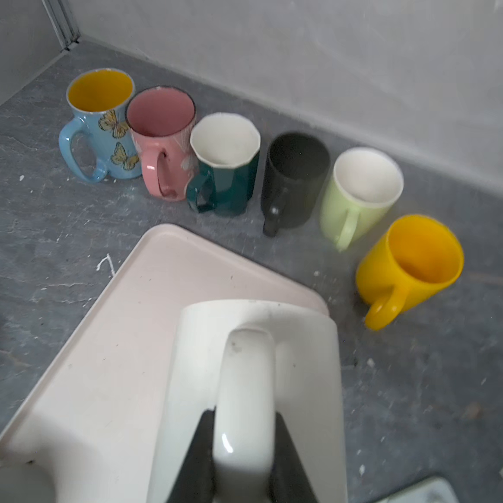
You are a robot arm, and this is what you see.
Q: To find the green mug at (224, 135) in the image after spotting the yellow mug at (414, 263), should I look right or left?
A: left
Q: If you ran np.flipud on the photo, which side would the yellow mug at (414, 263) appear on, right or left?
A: right
